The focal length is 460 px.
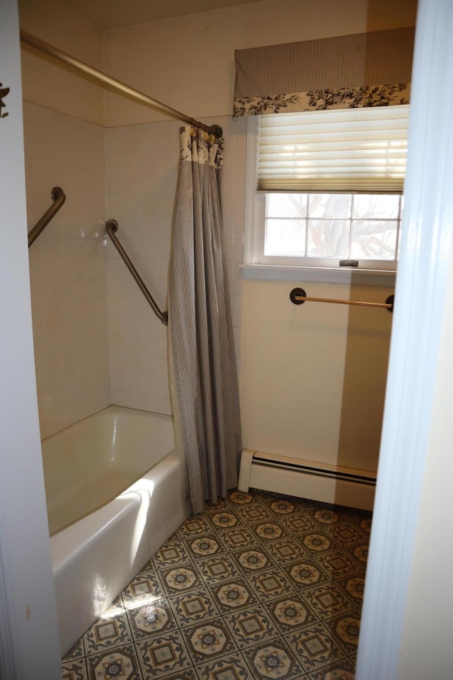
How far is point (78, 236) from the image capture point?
7.79ft

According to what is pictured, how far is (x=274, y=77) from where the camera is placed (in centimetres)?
206

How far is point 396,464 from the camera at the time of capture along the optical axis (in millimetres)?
683

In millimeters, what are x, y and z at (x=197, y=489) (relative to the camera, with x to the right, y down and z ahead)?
(-134, 697, 2174)

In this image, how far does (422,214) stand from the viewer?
0.61 meters

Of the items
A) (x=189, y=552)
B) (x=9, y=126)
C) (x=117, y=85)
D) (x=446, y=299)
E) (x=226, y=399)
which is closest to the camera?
(x=446, y=299)

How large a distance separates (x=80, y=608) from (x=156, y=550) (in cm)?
48

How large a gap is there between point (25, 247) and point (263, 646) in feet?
4.74

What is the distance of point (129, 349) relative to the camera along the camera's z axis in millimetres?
2666

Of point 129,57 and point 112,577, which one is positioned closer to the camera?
point 112,577

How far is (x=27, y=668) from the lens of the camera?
103 centimetres

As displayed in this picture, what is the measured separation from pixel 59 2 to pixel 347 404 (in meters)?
2.27

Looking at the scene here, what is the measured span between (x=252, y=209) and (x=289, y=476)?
135 centimetres

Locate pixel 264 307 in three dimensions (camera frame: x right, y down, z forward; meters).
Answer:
(0.19, -0.16, 2.33)

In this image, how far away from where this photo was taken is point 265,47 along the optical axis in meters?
2.06

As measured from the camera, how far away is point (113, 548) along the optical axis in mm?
1682

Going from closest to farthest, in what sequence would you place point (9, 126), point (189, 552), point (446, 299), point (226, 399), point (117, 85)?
1. point (446, 299)
2. point (9, 126)
3. point (117, 85)
4. point (189, 552)
5. point (226, 399)

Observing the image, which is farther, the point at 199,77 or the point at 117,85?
the point at 199,77

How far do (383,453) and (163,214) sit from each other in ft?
6.63

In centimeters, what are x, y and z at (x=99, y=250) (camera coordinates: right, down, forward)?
(-70, -49, 254)

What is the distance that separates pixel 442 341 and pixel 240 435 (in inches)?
75.3

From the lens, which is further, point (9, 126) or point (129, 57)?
point (129, 57)

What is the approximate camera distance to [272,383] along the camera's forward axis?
2387 mm
